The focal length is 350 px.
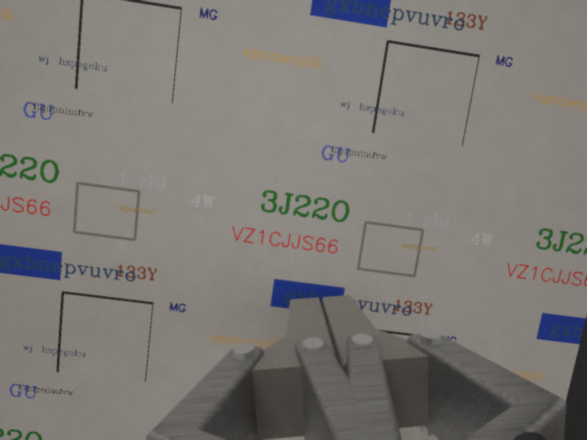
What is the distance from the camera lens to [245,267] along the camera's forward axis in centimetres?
10.8

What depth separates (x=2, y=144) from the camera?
0.334ft

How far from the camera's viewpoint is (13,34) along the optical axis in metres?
0.10

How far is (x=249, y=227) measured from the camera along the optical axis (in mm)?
107

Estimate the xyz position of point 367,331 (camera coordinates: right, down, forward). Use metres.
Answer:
(0.018, 0.028, 0.086)

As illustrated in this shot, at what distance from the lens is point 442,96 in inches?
4.08

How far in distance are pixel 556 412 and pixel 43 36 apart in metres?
0.15

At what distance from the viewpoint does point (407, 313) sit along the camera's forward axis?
4.39 inches

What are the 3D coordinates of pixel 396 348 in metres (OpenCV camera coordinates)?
(0.023, 0.029, 0.077)

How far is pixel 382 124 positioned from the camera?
0.342ft

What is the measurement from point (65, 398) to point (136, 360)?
0.086 ft

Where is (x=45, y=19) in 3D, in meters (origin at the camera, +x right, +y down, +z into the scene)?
(-0.070, -0.057, 0.098)

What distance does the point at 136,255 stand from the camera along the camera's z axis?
0.350 feet

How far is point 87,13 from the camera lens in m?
0.10

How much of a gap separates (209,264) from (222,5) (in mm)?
76
